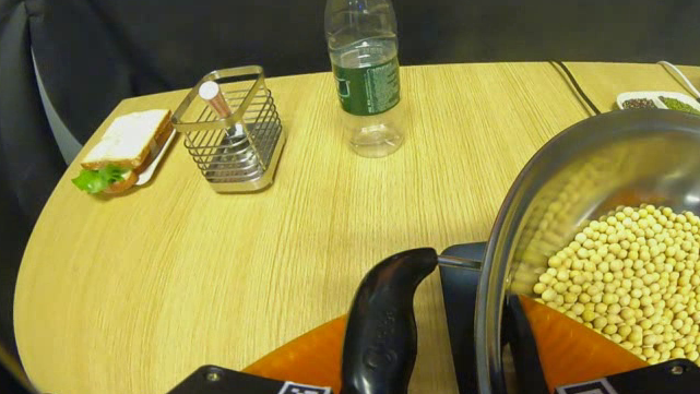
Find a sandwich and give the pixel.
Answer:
(119, 150)

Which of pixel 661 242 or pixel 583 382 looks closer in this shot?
pixel 583 382

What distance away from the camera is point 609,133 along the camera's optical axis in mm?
147

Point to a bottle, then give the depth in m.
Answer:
(364, 49), 0.248 m

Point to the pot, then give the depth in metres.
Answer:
(667, 257), 0.148 metres

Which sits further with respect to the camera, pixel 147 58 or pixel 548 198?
pixel 147 58

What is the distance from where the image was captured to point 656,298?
13.5 centimetres

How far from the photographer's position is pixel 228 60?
505 millimetres

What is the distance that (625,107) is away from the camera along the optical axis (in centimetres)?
27.5

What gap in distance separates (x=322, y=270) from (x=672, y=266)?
243 millimetres

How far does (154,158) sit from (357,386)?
39.7 centimetres

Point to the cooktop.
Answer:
[462, 289]

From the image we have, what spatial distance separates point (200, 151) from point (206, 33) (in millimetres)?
296

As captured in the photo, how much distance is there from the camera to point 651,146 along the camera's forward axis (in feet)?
0.49

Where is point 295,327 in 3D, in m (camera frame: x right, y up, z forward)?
(-0.043, -0.105, 0.228)

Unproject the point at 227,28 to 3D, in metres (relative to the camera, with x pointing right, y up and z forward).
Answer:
(-0.205, 0.274, 0.451)

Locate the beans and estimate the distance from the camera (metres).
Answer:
(667, 300), 0.132 metres

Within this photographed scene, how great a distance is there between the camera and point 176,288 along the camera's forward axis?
0.893 ft

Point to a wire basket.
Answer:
(233,128)

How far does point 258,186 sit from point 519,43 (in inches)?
14.93

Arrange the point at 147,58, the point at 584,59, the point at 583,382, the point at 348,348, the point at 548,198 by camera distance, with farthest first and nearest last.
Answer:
the point at 147,58 > the point at 584,59 > the point at 548,198 > the point at 348,348 > the point at 583,382

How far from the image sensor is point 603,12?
0.30 m

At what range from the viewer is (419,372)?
197mm
